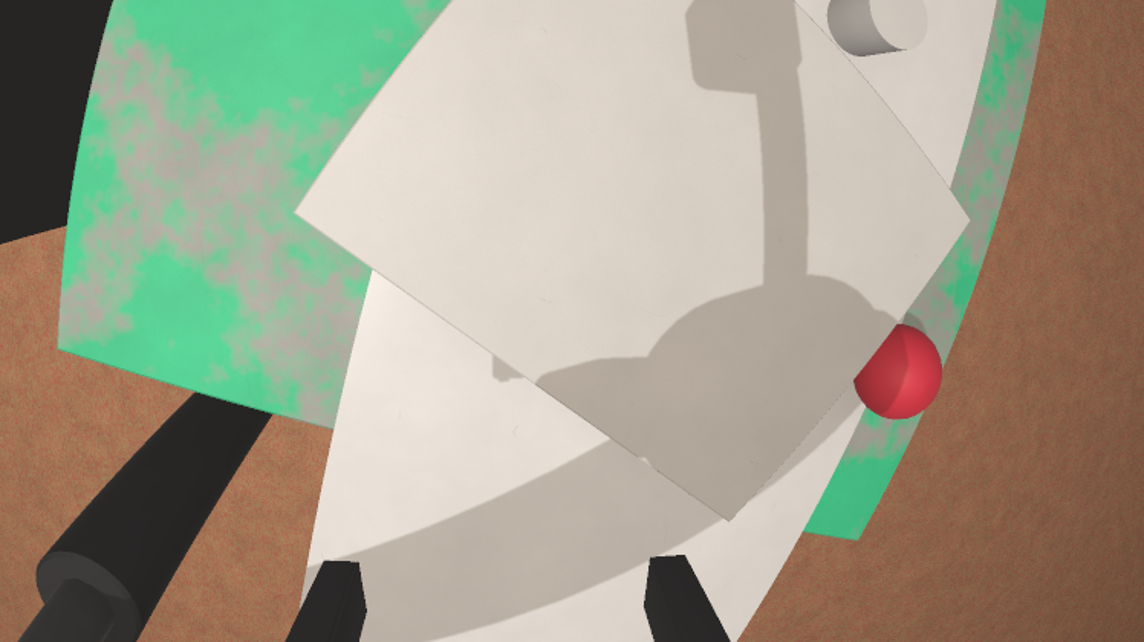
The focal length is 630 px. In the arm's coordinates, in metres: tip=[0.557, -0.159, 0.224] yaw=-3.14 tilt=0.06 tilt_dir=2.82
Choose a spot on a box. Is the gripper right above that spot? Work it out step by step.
Box: pixel (647, 216)
Where the gripper would land: (482, 371)
Offset right in the picture ≈ 0.060 m
Offset up in the picture ≈ 0.092 m
Picture right, in the arm's axes = (cos(yaw), sin(yaw)) = (cos(-3.14), sin(-3.14)) = (-1.000, -0.002)
Picture up, in the arm's axes = (-sin(yaw), cos(yaw)) = (0.002, -1.000)
Move = offset right · picture right + offset up · picture up = 0.060 · (-1.000, -0.002) + 0.092 · (0.002, -1.000) = (-0.060, -0.092) m
New position = tip + move = (0.557, -0.159) + (-0.060, -0.092) = (0.497, -0.251) m
Distance to move = √((-0.060)² + (-0.092)²) = 0.110 m
Lined up (within 0.02 m)? 0.110 ≥ 0.02, so no
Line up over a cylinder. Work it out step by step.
Cylinder: pixel (877, 25)
Where the gripper would land: (482, 371)
Offset right in the picture ≈ 0.196 m
Offset up in the picture ≈ 0.193 m
Picture right, in the arm's axes = (cos(yaw), sin(yaw)) = (cos(-3.14), sin(-3.14)) = (-1.000, -0.002)
Picture up, in the arm's axes = (-sin(yaw), cos(yaw)) = (0.002, -1.000)
Move = offset right · picture right + offset up · picture up = 0.196 · (-1.000, -0.002) + 0.193 · (0.002, -1.000) = (-0.196, -0.193) m
New position = tip + move = (0.557, -0.159) + (-0.196, -0.193) = (0.361, -0.352) m
Distance to move = √((-0.196)² + (-0.193)²) = 0.275 m
Lined up before moving (within 0.02 m)? 0.275 ≥ 0.02, so no
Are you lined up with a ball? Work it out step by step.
Ball: pixel (901, 375)
Where the gripper would land: (482, 371)
Offset right in the picture ≈ 0.227 m
Offset up in the picture ≈ 0.009 m
Picture right, in the arm's axes = (cos(yaw), sin(yaw)) = (cos(-3.14), sin(-3.14)) = (-1.000, -0.002)
Picture up, in the arm's axes = (-sin(yaw), cos(yaw)) = (0.002, -1.000)
Move = offset right · picture right + offset up · picture up = 0.227 · (-1.000, -0.002) + 0.009 · (0.002, -1.000) = (-0.227, -0.009) m
New position = tip + move = (0.557, -0.159) + (-0.227, -0.009) = (0.330, -0.168) m
Distance to move = √((-0.227)² + (-0.009)²) = 0.227 m
Lined up (within 0.02 m)? 0.227 ≥ 0.02, so no
